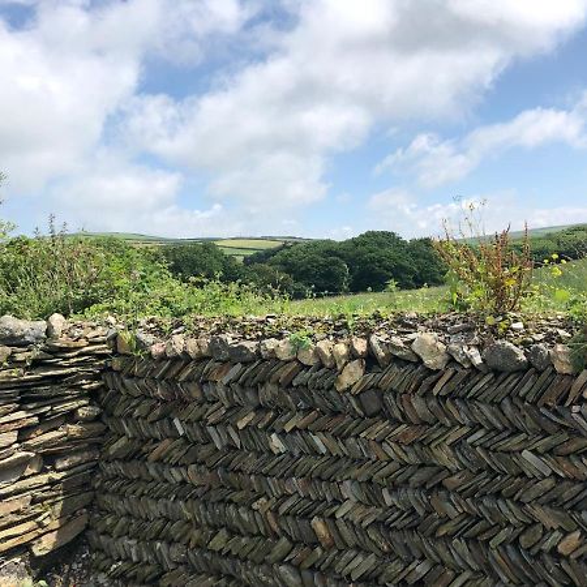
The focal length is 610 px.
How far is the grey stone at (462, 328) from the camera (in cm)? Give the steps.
Edges: (447, 331), (474, 325)
Actual size ~ 21.9 cm
Apparent size = sqrt((474 - 447)**2 + (331 - 325)**2) = 28 px
Distance from the camera = focal length * actual size / apparent size = 610 * 21.9 / 28 = 477.1 cm
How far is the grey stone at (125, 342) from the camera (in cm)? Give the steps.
Edges: (122, 332), (122, 354)
Actual size ~ 21.5 cm
Apparent size = 354 - 332 = 22 px
Distance from the camera = focal length * actual size / apparent size = 610 * 21.5 / 22 = 596.1 cm
